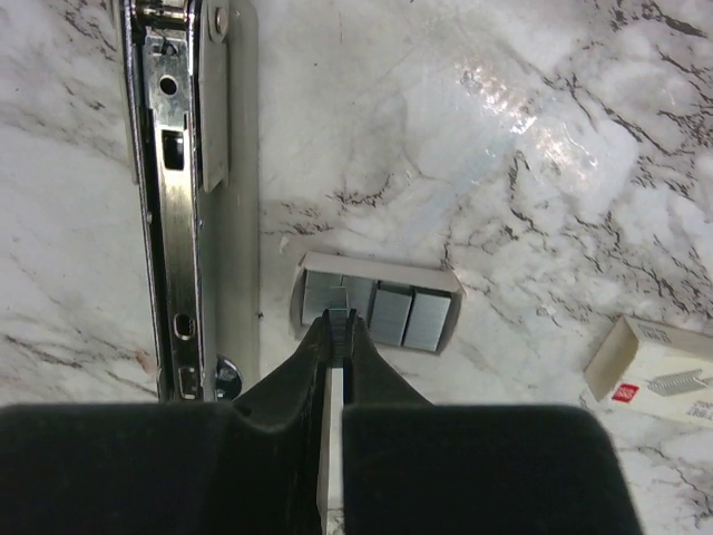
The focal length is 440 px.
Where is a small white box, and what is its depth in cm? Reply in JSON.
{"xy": [652, 368], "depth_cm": 16.1}
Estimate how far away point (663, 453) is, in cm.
20.6
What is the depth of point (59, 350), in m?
0.178
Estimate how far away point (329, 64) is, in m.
0.127
